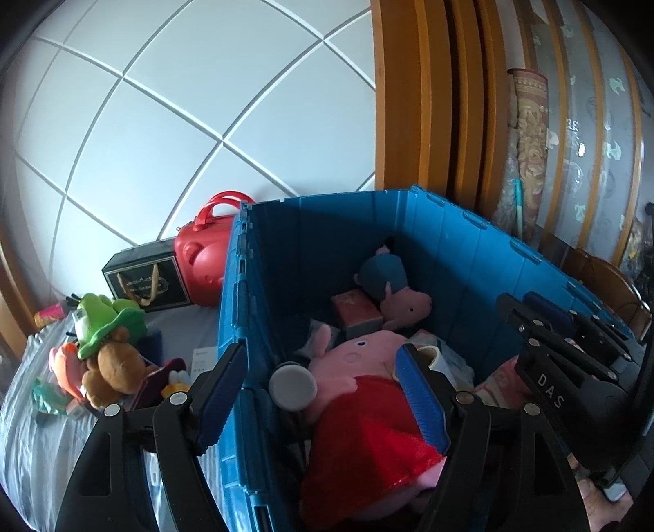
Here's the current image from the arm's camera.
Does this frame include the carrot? No.
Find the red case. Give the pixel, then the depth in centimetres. (202, 262), 56.4 cm
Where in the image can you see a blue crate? (469, 245)
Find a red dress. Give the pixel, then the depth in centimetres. (360, 417), 13.6 cm
